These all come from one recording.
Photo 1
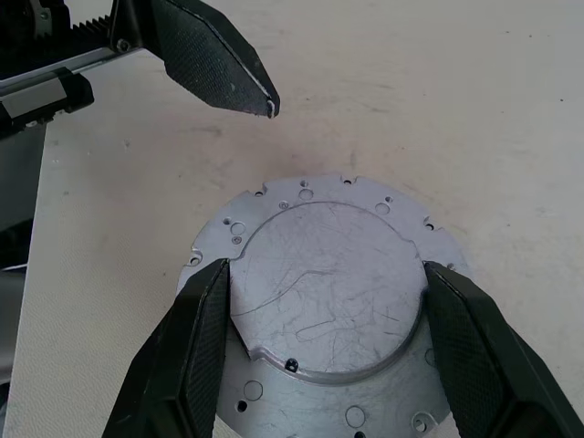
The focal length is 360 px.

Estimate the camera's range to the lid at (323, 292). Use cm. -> 9.6cm
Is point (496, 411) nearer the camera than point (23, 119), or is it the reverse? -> point (496, 411)
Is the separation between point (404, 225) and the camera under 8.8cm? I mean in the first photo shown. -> no
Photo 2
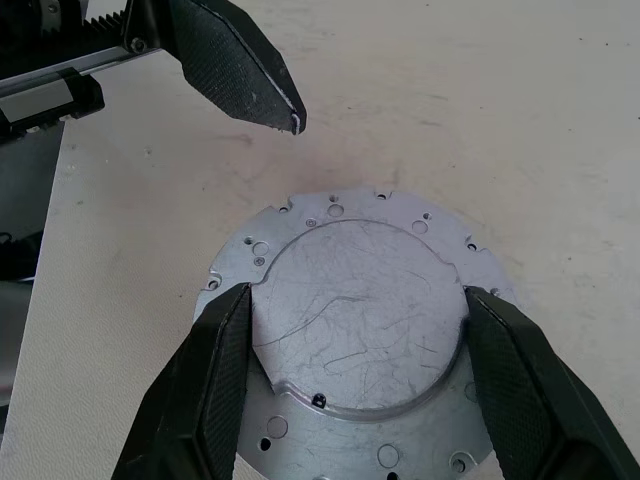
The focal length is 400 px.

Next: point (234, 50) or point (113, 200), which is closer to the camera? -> point (234, 50)
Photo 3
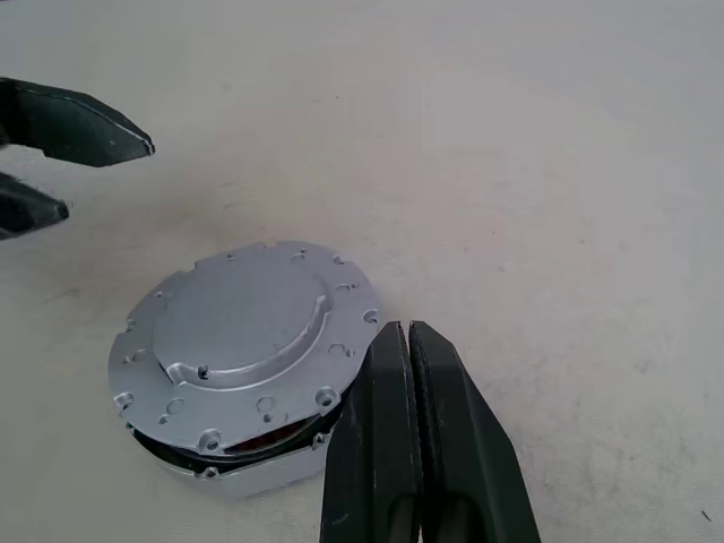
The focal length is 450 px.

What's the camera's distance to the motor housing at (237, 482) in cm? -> 12.7cm
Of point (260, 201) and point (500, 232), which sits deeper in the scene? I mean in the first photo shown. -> point (500, 232)
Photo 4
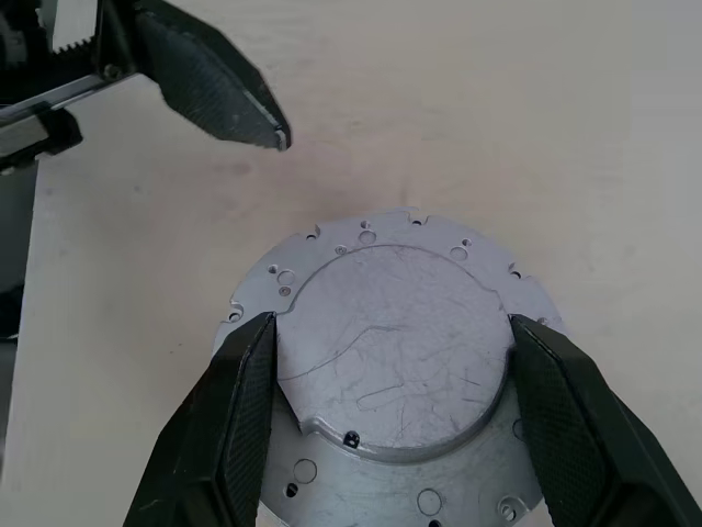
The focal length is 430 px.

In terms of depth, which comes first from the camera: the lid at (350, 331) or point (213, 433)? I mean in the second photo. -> point (213, 433)
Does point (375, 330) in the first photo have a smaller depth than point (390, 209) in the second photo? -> yes
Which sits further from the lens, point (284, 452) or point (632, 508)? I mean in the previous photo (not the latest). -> point (632, 508)
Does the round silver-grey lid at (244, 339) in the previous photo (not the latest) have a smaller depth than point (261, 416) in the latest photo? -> no
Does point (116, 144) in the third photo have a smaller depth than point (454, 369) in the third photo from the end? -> no
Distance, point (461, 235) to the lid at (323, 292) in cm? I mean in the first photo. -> 9.7cm
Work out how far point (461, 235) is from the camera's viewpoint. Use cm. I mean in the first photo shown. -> 16.3cm
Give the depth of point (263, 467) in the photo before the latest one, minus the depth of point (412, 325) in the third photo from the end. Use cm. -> 2.7cm
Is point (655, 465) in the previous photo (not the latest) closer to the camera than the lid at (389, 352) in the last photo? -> no
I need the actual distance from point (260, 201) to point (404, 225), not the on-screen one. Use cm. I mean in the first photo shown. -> 4.6cm
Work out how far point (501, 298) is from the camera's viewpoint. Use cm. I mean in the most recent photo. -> 10.6cm
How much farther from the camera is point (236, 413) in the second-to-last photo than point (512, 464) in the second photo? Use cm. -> 4.4cm
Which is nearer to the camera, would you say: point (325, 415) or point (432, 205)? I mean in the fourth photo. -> point (325, 415)
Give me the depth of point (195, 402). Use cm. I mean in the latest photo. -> 7.1cm
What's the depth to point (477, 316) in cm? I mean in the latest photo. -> 10.1cm
